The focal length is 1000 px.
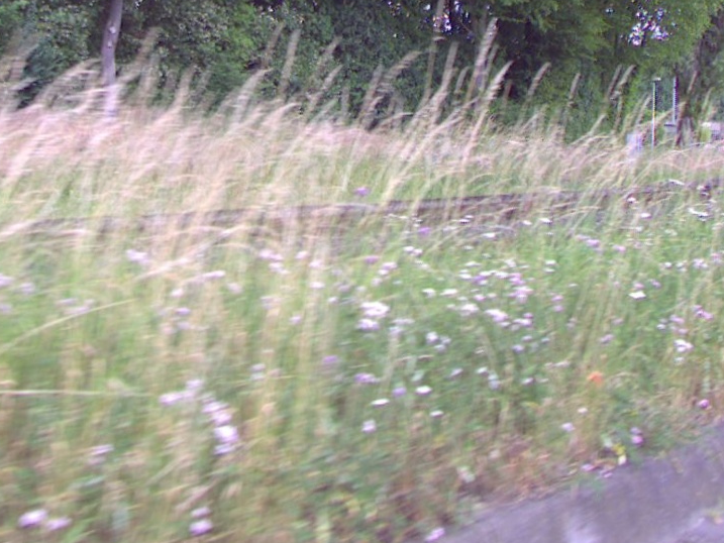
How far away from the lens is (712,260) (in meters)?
4.94

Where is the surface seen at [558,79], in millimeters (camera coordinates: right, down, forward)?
(6502, -6181, 33547)

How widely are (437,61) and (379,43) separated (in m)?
2.42

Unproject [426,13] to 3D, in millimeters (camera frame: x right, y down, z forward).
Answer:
(1722, -6647, 26588)

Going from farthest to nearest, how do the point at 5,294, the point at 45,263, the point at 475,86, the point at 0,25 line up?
the point at 475,86 > the point at 0,25 > the point at 45,263 > the point at 5,294

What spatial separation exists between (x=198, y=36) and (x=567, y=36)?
14547mm

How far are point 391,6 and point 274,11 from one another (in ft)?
13.2

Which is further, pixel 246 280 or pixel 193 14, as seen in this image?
pixel 193 14

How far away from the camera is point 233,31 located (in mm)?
21151

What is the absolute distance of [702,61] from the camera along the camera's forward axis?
5252 centimetres

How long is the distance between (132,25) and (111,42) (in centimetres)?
134

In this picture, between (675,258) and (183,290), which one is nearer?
(675,258)

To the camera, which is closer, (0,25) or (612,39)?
(0,25)

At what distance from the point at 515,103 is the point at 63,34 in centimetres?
1661

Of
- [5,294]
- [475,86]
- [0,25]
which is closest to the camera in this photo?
[5,294]

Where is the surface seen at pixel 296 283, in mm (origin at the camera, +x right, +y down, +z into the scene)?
(-676, 101, 10116)

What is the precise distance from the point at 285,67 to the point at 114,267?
13.4 meters

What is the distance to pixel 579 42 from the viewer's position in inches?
1275

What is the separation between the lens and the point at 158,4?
19851mm

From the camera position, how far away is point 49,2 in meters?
18.0

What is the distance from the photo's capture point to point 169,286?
31.9 ft

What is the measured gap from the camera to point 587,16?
31.2 metres

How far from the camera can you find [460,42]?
1136 inches
